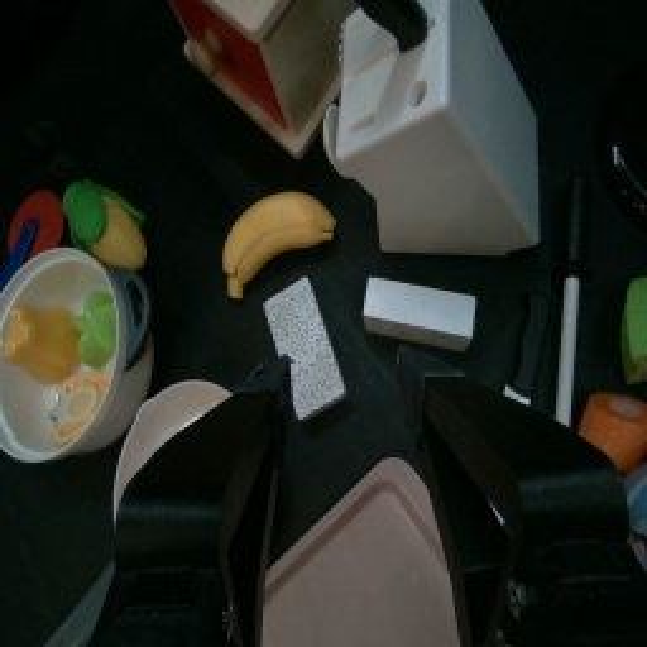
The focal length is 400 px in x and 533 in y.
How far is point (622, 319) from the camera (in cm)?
24.6
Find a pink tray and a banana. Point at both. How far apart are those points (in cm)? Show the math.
Pink tray: pixel (380, 569), depth ≈ 26.3 cm
Banana: pixel (274, 236), depth ≈ 30.2 cm
Offset across the image ≈ 18.8 cm
Depth offset = 30.2 - 26.3 = 3.9 cm
Total distance = sqrt(offset across the image^2 + depth offset^2) = sqrt(18.8^2 + 3.9^2) = 19.2 cm
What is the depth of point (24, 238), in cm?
37.9
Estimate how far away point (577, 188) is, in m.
0.27
